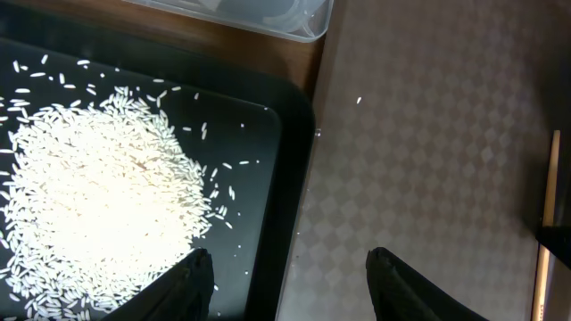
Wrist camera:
How far ahead of the fingertips is the stick at 540,303, measured along the gripper's pointing direction (m)? Roughly is fine.
Answer: 0.12
how far left-right is the black tray at 246,97 relative to the hand
Report lengths in m. Roughly is fine.
Answer: left: 0.03
Give the two-axis move, ignoring depth, that centers the gripper on the stick at 540,303. Report lengths in m. Roughly is fine.
Answer: right: 0.24, down: 0.17
Would the gripper still be short of the black tray at 246,97 after advancing 0.05 m in the direction it points?
Answer: Yes.
Up or down relative to the camera picture to get the arm pointing at the black tray at 246,97?
Answer: up
